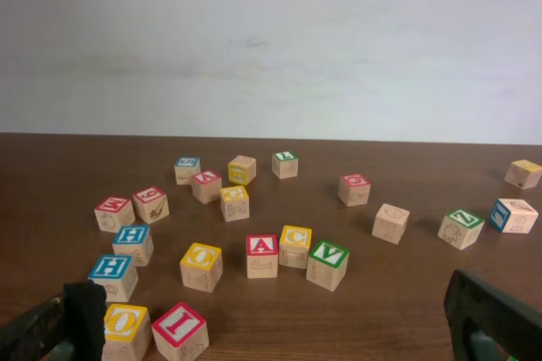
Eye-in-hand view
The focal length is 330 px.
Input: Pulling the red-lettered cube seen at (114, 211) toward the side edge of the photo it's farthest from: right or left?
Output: right
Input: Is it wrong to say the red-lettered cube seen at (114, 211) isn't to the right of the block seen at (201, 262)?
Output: no
